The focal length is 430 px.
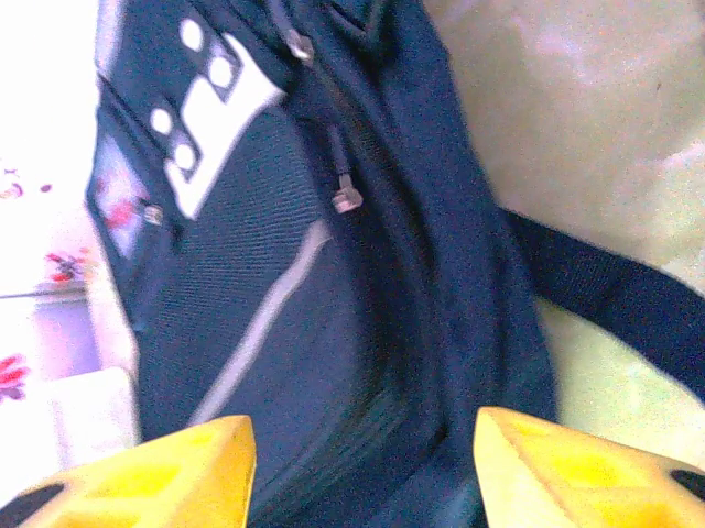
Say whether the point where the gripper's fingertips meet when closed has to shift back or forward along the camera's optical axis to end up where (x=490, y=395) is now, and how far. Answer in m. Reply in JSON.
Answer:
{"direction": "forward", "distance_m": 0.045}

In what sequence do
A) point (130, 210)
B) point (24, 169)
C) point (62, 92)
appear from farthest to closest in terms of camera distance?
1. point (24, 169)
2. point (62, 92)
3. point (130, 210)

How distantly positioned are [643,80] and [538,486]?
0.418 feet

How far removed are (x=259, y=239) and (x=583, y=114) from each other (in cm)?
13.1

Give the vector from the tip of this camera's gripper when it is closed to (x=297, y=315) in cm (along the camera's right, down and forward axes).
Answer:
(-2.3, -1.8, 6.5)

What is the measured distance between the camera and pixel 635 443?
13.8cm

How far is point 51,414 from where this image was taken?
46.5 centimetres

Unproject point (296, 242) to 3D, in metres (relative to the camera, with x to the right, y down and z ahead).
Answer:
(-0.022, -0.008, 0.163)

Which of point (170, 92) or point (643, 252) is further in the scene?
point (170, 92)

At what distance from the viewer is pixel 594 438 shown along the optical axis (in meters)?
0.07

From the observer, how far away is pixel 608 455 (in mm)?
69

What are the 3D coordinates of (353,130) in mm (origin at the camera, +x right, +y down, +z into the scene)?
(-1, -51, 162)

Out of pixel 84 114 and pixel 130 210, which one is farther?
pixel 84 114

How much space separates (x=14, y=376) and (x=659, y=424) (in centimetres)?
80.8

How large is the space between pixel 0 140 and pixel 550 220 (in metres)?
0.53

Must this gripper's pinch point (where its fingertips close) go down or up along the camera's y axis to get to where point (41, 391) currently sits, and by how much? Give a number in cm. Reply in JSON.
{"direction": "down", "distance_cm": 10.7}

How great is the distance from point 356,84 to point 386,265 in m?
0.07

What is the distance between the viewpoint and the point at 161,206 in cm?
29.0

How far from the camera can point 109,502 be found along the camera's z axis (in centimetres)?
6.0

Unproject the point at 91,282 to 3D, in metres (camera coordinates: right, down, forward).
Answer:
(-0.404, 0.027, 0.651)

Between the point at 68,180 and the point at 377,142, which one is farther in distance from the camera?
the point at 68,180

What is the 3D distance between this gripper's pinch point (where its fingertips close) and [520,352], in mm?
69

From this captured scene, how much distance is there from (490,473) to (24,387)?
787mm

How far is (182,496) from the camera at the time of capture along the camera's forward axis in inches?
2.39

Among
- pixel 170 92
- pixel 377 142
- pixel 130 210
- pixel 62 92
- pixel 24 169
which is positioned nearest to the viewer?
pixel 377 142

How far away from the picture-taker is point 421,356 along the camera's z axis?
14.9cm

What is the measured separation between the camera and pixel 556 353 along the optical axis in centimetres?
15.4
